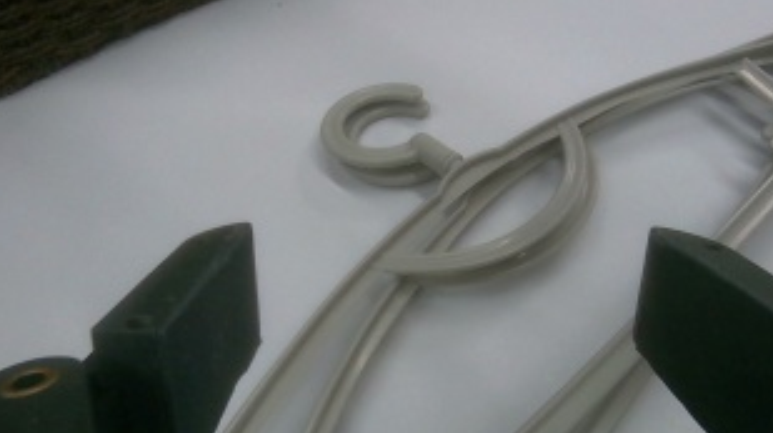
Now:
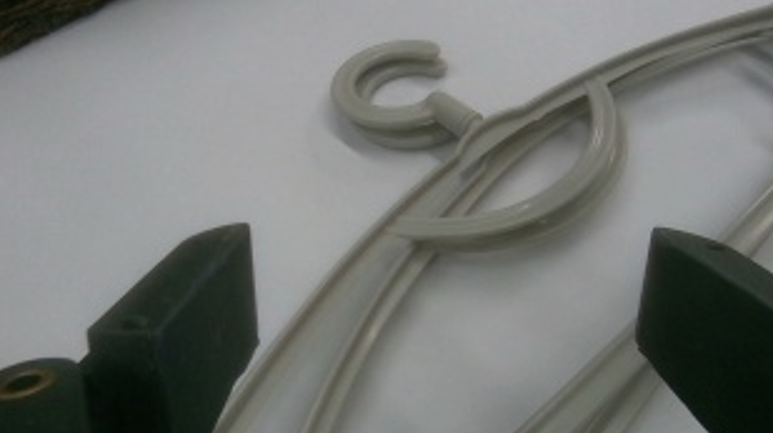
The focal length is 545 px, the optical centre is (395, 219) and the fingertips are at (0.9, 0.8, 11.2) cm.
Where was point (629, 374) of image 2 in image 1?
[605, 391]
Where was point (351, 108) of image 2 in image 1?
[339, 148]
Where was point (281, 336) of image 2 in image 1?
[274, 367]
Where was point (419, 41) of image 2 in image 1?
[402, 84]
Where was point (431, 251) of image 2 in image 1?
[415, 285]
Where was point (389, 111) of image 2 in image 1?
[375, 151]
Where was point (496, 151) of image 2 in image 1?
[476, 189]
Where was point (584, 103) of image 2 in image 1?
[557, 144]
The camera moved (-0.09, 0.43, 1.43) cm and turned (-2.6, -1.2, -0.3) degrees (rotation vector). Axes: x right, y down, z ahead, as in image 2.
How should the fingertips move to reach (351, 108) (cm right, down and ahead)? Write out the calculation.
In image 1: (339, 148)
Lens distortion: small
With the camera's turn undone = (339, 148) rotated by (2.6, 1.2, 0.3) degrees = (351, 123)
Disparity in y = 123 - 108 = 15 px
Pixels from centre = 123 - 219 = -96 px
Depth = (focal length * move down - pixels from centre * move ahead) / disparity = (545 * 0.43 - (-96) * 1.43) / 15 = (234.35 - (-137.28)) / 15 = 371.63 / 15 = 24.8 cm
Right of the camera = (x - centre x) * depth / focal length = (351 - 395) * 24.8 / 545 = -2.0 cm
Down from the camera = (y - centre y) * depth / focal length = (108 - 219) * 24.8 / 545 = -5.1 cm
From the fingertips = (right, down, depth) - fingertips = (-2.0, -5.1, 24.8) - (0.9, 0.8, 11.2) = (-2.9, -5.9, 13.6) cm
Would closing now pinch that exact spot? no
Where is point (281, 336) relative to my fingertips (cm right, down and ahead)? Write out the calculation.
In image 1: (274, 367)
Lens distortion: small
With the camera's turn undone = (274, 367) rotated by (2.6, 1.2, 0.3) degrees = (287, 340)
Disparity in x = 287 - 281 = 6 px, too small to triangulate
Depth ~ 18.5 cm
Right of the camera = (x - centre x) * depth / focal length = (281 - 395) * 18.5 / 545 = -3.9 cm
Down from the camera = (y - centre y) * depth / focal length = (336 - 219) * 18.5 / 545 = 4.0 cm
From the fingertips = (right, down, depth) - fingertips = (-3.9, 4.0, 18.5) - (0.9, 0.8, 11.2) = (-4.8, 3.2, 7.3) cm
Would closing now pinch that exact spot? no
